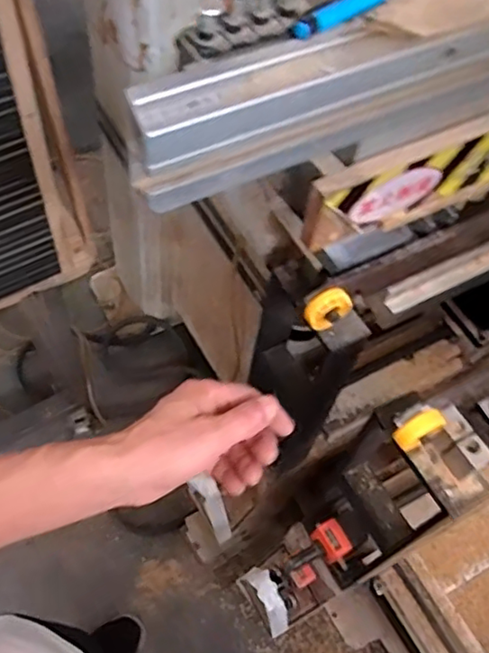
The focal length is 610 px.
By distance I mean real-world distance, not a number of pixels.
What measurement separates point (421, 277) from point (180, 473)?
19.92 inches

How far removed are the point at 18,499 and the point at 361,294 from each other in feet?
1.450

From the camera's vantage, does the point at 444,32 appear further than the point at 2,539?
Yes

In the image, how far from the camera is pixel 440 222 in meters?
0.740

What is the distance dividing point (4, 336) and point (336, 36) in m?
1.526

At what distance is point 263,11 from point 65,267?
2.235 feet

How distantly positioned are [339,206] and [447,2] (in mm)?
173

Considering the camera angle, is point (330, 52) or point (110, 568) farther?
point (110, 568)

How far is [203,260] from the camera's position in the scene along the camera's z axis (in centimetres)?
152.2

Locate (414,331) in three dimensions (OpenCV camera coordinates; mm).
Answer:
(320, 13, 1177)

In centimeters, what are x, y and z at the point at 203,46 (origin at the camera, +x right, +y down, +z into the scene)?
(-2.8, -18.1, 41.6)

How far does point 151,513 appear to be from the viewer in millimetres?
1515

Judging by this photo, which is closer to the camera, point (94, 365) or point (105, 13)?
point (105, 13)

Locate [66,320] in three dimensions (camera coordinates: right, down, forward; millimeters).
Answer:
(-519, -16, 1772)

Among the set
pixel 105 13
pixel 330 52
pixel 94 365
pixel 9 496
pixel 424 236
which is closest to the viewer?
pixel 9 496

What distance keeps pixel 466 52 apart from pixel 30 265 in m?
0.700

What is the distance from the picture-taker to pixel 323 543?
87.8cm

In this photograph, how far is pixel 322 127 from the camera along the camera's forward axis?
0.477m

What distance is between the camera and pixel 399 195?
619 mm

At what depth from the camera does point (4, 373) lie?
179.1 cm

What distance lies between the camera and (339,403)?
1.071 m

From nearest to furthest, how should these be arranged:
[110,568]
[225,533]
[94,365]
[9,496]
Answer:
[9,496] → [225,533] → [110,568] → [94,365]

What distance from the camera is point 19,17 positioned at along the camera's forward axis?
685mm
